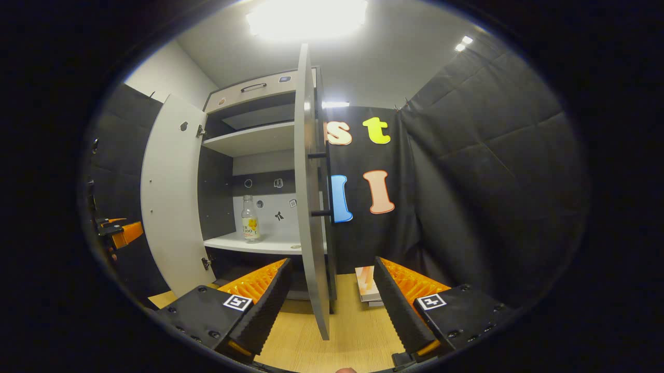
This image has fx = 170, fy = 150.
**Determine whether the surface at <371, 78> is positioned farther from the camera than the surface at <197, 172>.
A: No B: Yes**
B

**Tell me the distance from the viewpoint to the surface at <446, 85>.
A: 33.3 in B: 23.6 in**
B

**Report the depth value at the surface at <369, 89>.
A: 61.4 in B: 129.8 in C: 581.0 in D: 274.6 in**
A

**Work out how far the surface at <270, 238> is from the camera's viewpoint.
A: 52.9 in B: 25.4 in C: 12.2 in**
B

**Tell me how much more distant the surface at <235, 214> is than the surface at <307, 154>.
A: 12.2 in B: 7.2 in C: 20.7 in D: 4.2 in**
C

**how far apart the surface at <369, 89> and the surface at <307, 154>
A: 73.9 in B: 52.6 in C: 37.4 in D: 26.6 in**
A

